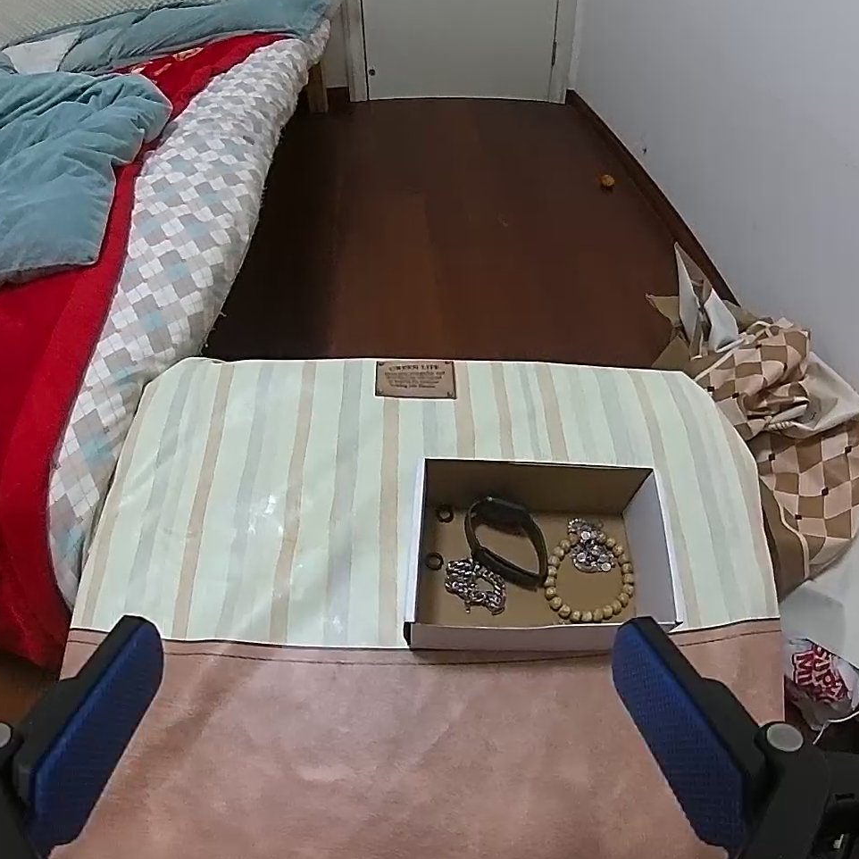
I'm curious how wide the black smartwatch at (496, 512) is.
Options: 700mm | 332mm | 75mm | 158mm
75mm
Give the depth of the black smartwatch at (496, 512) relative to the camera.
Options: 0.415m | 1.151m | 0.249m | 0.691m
0.415m
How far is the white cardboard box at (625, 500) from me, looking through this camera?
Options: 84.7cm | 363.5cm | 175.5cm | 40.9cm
40.9cm
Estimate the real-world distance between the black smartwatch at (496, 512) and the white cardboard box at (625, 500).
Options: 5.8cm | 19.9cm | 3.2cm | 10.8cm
10.8cm
